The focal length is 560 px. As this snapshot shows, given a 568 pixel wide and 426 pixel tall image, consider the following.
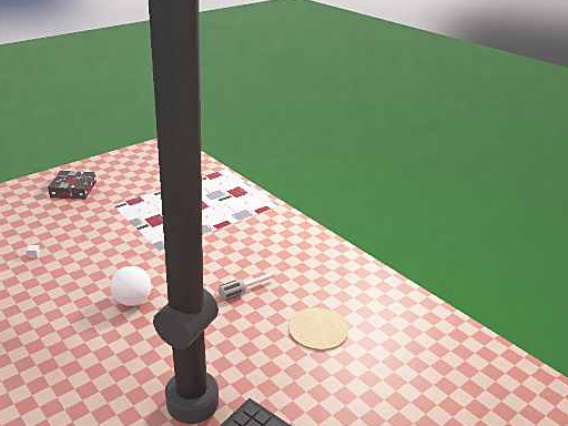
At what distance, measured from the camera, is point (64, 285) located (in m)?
0.96

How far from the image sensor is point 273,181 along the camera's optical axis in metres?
2.96

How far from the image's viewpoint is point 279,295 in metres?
0.97

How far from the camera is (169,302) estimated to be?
64.5cm

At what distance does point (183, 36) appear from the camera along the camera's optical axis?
0.48 m

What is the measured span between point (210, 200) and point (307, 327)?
0.45 metres

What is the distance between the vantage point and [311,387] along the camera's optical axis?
79.6 centimetres

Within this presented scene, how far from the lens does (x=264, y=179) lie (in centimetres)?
298.2

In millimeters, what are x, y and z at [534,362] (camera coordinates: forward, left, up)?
(864, -381, -228)

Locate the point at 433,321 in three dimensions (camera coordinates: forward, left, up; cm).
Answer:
(93.2, -24.6, -18.0)

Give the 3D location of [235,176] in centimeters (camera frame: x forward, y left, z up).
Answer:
(133.0, 11.5, 8.4)

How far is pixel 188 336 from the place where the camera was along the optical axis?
2.096 feet

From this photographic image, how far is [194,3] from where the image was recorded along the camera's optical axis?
0.47 meters
